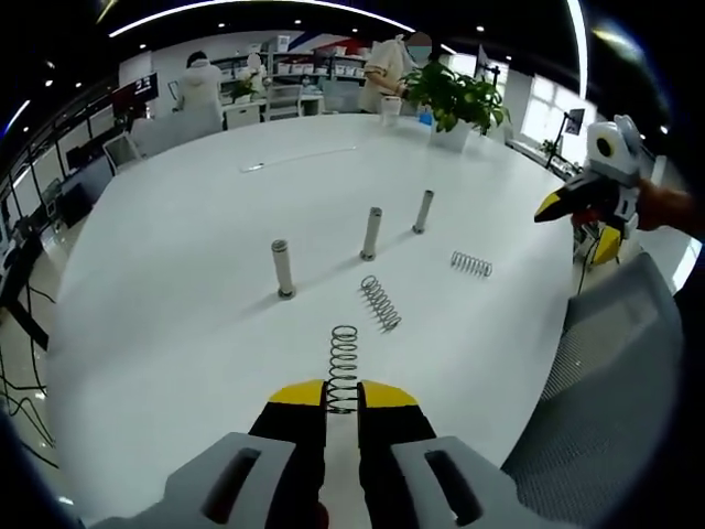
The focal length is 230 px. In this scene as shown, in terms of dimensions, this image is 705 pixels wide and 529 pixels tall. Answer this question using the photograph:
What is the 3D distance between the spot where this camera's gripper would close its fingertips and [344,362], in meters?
0.055

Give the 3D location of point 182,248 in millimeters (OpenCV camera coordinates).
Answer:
(-211, -34, 244)

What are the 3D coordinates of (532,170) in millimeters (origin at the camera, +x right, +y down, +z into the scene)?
(991, -560, 852)

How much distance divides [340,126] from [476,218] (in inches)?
27.09

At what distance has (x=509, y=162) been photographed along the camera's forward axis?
31.19 inches

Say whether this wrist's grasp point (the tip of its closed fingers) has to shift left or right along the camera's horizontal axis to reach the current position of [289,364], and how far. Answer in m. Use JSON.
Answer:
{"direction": "left", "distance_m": 0.047}

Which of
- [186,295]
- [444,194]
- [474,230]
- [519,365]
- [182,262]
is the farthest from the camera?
[444,194]

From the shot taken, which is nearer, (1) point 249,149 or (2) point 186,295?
(2) point 186,295

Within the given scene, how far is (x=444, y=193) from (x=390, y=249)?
0.226 m

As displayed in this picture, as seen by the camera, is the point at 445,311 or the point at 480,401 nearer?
the point at 480,401

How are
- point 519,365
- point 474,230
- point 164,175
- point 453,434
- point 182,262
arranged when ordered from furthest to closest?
1. point 164,175
2. point 474,230
3. point 182,262
4. point 519,365
5. point 453,434

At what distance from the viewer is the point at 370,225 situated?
218 mm

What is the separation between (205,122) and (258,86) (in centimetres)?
264.0

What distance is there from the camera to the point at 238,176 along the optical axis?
0.394 m

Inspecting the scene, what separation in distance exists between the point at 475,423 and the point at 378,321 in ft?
0.403

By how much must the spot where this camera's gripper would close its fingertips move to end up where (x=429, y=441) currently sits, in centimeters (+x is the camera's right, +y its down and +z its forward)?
(2.1, -0.8, -6.1)

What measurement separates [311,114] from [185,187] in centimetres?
292.6

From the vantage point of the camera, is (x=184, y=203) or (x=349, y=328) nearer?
(x=349, y=328)

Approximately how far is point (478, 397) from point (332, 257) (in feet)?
0.651

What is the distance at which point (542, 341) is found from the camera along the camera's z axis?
18.5cm

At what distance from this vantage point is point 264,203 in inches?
12.65

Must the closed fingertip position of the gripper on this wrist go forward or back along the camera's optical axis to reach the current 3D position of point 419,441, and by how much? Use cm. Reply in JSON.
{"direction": "back", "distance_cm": 5.9}

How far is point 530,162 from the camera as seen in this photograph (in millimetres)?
1054

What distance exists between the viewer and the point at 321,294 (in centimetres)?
21.3

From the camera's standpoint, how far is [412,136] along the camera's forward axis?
2.513 ft

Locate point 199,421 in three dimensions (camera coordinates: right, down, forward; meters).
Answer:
(-0.108, 0.108, 0.121)

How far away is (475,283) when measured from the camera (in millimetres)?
237
